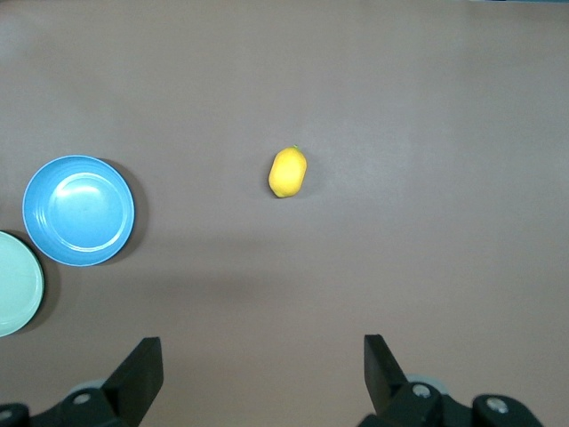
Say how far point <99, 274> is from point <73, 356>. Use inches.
Close to 6.5 in.
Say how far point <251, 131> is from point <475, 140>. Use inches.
Close to 15.8 in.
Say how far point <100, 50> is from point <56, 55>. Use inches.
Close to 3.1 in.
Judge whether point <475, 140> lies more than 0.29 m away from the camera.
Yes.
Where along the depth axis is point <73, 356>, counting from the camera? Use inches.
It's 25.2 in away.
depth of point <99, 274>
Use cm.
Around 63.1 cm.
